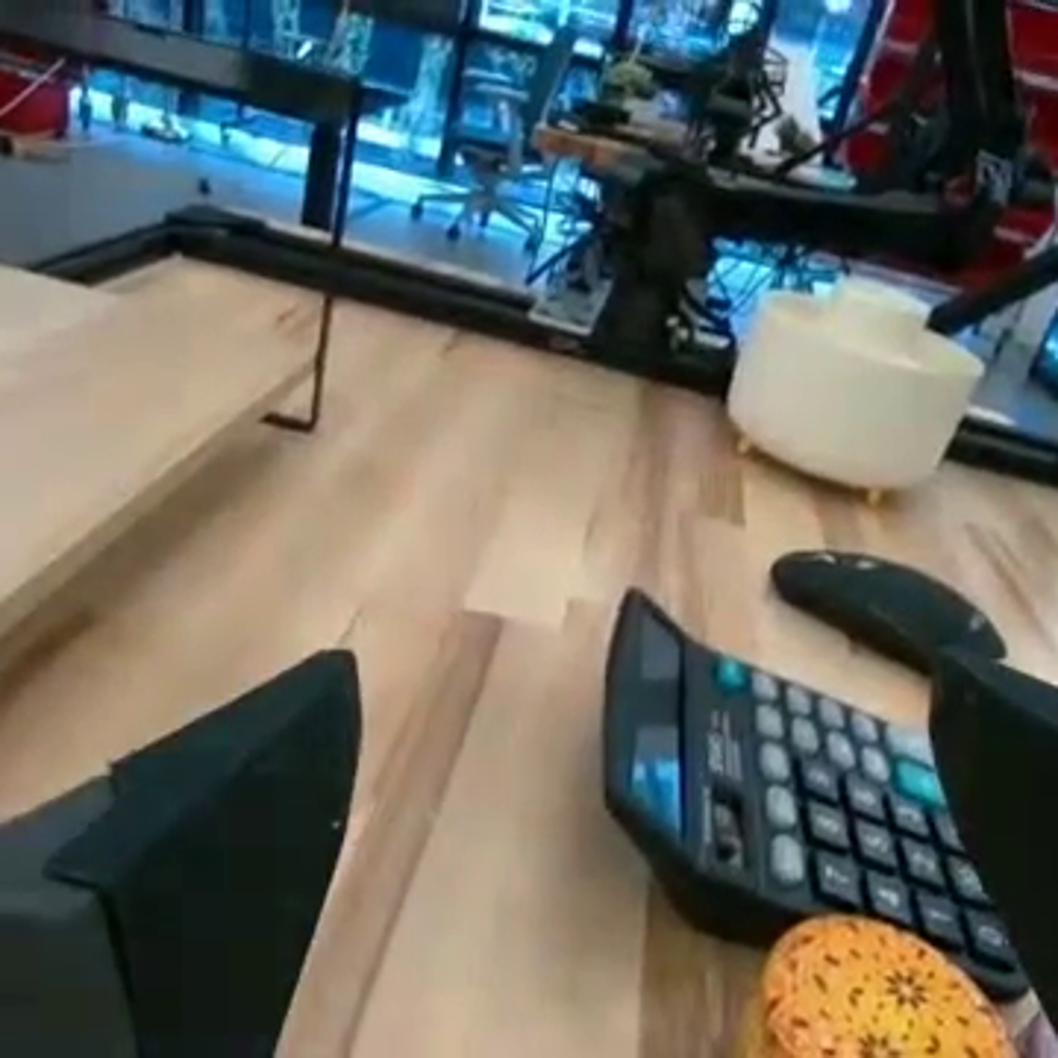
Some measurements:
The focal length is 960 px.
How far does the black mouse at [889, 603] extend at its longest?

5 inches

Estimate the distance between the camera and the black mouse at [889, 603].

19 inches

For this image, determine the depth of the calculator at [777, 806].

12 inches

